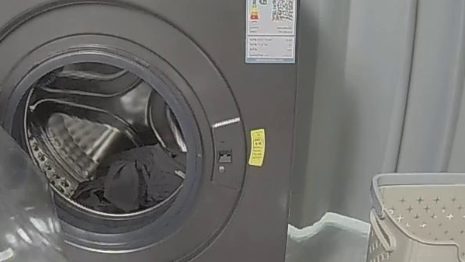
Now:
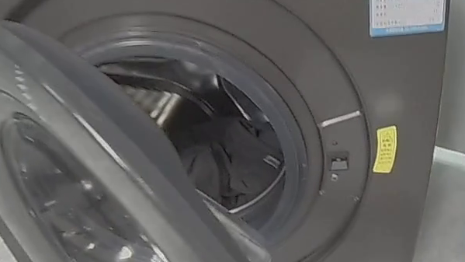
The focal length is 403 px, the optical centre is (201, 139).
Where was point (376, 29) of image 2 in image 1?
[249, 58]
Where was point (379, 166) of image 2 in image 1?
[253, 160]
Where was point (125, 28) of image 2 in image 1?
[89, 42]
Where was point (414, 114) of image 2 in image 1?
[277, 124]
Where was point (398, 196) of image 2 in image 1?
[269, 187]
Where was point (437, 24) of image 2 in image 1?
[289, 59]
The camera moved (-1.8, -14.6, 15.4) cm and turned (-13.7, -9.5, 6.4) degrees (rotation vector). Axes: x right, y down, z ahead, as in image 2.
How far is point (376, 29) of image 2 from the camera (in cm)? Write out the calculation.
Same point in image 1: (249, 58)
Lens distortion: too large to triangulate
Depth ≈ 31.8 cm
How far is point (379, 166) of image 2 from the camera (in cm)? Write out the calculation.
Same point in image 1: (253, 160)
Lens distortion: too large to triangulate
Depth ≈ 39.2 cm
